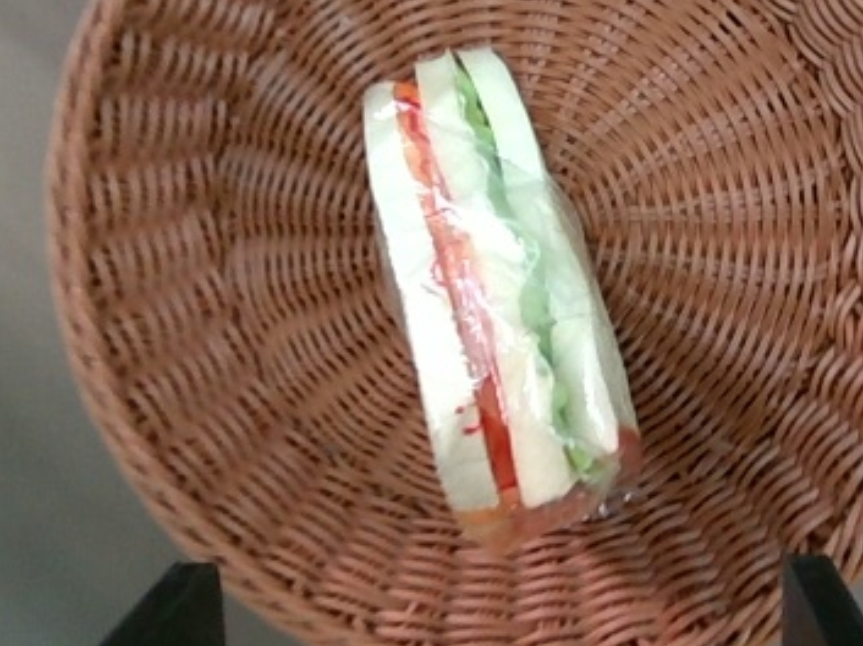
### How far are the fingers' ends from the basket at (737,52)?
It's 7.6 inches.

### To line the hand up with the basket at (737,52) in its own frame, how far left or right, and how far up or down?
You'd move 2.7 inches right and 3.3 inches up.

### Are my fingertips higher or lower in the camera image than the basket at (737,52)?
The fingertips are lower in the camera image.

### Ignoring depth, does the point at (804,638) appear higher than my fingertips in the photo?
No.

